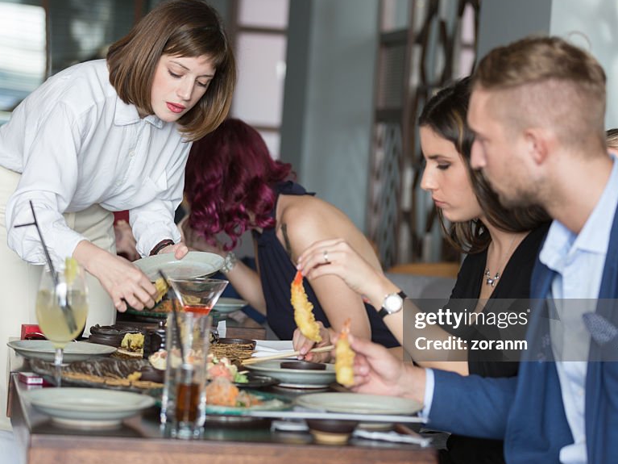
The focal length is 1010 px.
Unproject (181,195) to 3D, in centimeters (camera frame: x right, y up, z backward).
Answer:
(-38, 11, -304)

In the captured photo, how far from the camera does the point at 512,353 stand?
1872mm

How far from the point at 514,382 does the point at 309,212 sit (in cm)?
119

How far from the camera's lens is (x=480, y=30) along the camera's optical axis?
4627 millimetres

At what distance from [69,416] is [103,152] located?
139cm

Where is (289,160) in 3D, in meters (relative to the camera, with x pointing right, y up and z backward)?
(-0.15, 0.55, -7.83)

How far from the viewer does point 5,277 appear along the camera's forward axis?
107 inches

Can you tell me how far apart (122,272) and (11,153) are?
0.82 meters

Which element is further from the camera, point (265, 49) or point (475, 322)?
point (265, 49)

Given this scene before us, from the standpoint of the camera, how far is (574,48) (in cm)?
157

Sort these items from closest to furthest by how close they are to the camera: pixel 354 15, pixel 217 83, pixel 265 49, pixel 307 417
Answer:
1. pixel 307 417
2. pixel 217 83
3. pixel 354 15
4. pixel 265 49

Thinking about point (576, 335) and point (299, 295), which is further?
point (299, 295)

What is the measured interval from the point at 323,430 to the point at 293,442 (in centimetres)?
5

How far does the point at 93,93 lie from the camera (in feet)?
8.43

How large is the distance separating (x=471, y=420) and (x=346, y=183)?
18.5ft

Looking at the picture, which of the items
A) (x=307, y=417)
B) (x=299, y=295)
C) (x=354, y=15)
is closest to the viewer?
(x=307, y=417)

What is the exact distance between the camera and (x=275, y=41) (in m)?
10.4

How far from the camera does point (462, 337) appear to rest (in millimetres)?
2145

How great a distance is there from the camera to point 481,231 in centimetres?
229

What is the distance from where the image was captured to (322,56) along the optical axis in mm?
7517

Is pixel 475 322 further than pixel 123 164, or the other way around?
pixel 123 164

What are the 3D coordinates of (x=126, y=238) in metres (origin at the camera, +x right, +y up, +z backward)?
(-0.66, -0.02, -3.65)

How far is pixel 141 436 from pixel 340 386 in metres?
0.60
